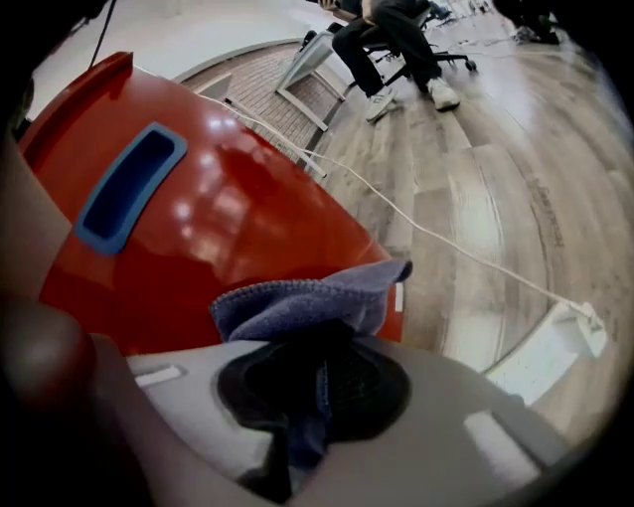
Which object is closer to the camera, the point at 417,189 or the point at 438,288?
the point at 438,288

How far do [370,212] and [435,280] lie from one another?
301mm

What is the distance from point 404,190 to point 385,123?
585 mm

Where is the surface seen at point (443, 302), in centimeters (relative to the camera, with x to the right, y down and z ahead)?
(24.6, 9.6, 23.2)

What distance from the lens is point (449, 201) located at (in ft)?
0.943

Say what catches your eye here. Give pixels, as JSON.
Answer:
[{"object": "red box", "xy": [228, 227]}, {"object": "cloth", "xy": [306, 303]}]

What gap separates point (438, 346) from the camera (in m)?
0.205

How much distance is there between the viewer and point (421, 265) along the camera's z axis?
295 mm

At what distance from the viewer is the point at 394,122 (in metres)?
0.576

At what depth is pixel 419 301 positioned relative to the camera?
0.885 feet

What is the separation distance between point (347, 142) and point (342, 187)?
1.603 feet

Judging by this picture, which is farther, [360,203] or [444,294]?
[360,203]

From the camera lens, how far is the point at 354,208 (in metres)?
0.551

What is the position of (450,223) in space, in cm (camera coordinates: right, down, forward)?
(30.7, -6.9, 27.3)

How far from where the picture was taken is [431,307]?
0.246m

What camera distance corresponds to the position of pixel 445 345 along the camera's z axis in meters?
0.197

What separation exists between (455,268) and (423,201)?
203 millimetres

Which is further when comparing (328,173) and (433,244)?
(328,173)
